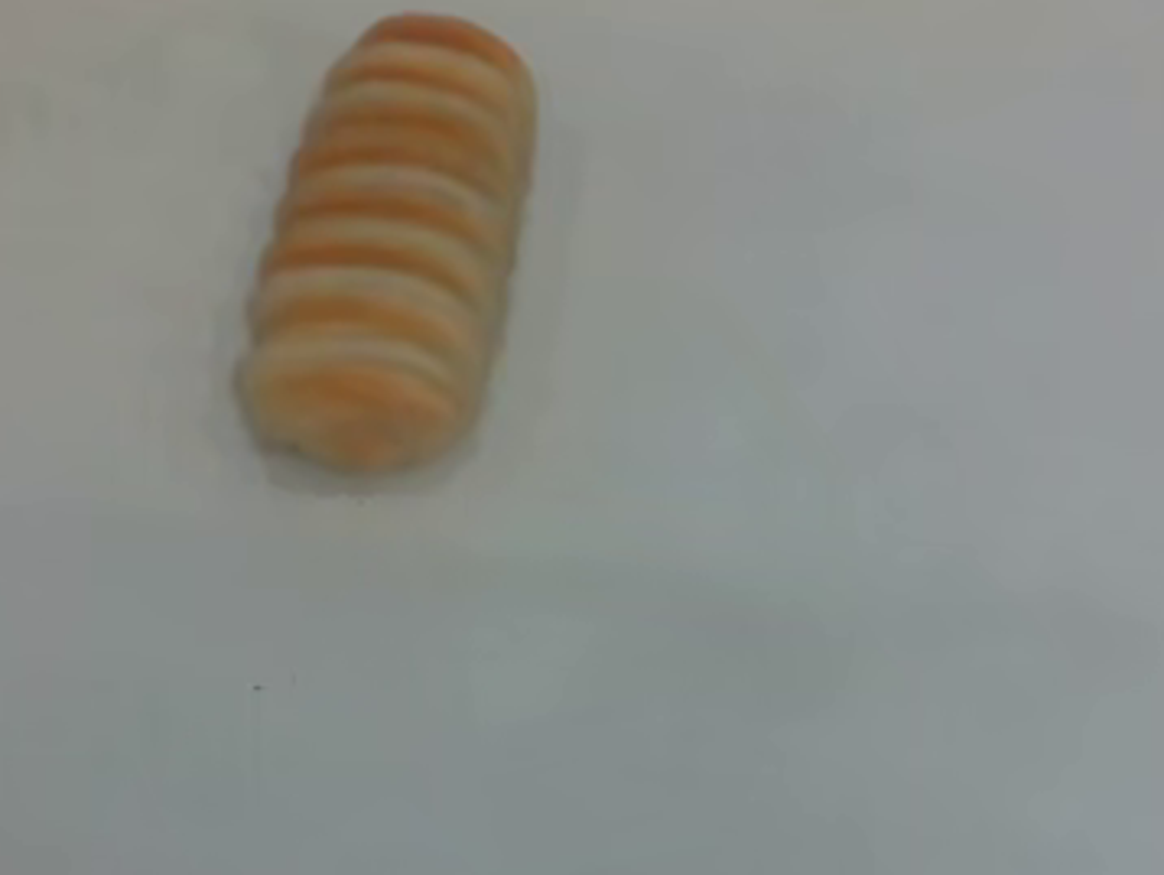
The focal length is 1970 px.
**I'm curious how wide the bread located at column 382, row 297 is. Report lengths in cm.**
Approx. 6.1 cm

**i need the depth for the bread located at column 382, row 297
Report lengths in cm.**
Approx. 48.8 cm

